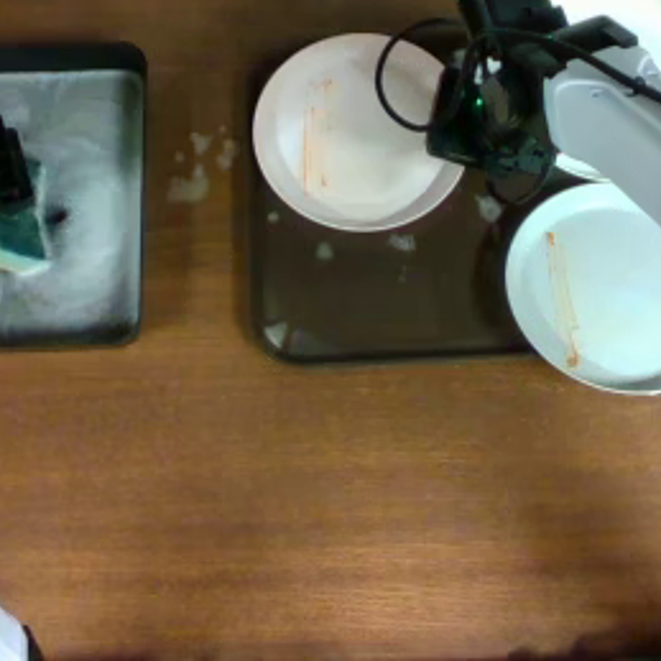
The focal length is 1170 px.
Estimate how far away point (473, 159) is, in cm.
88.5
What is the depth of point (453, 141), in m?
0.877
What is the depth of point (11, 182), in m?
0.832
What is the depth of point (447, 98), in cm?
88.1
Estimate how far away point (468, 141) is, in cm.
87.9
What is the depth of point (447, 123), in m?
0.878
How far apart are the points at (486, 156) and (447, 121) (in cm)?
4.0
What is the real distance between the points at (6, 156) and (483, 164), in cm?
35.3
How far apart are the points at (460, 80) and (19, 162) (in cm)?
33.5
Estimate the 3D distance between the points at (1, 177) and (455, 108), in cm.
33.7
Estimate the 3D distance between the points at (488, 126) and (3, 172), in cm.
34.9
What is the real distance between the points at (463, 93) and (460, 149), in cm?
4.3
